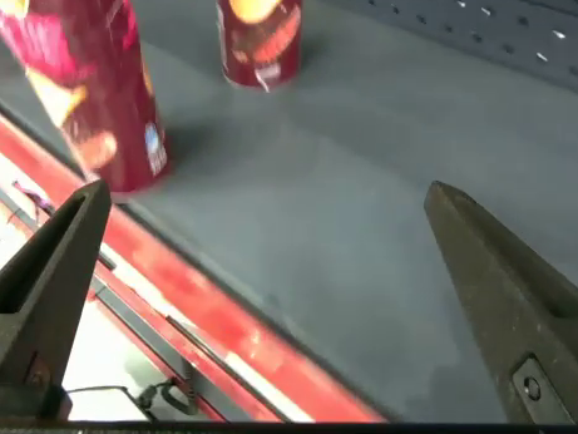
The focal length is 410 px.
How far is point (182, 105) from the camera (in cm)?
33.7
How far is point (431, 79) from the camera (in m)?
0.333
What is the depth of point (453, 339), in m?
0.219
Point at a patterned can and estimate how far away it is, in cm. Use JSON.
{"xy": [258, 13], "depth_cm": 28.5}
